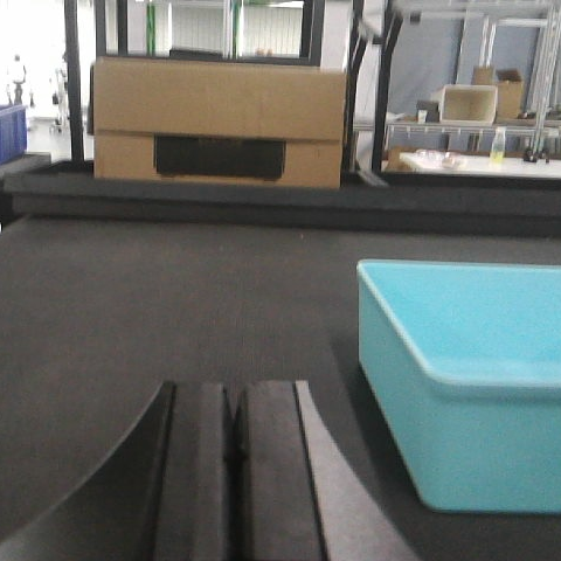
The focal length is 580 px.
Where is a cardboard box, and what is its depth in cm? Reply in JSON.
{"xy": [263, 119], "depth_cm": 108.0}
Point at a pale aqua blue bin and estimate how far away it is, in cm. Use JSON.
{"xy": [486, 357], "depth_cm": 56.7}
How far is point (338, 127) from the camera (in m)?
1.083
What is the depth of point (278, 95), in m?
1.068
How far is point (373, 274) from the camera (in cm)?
55.8
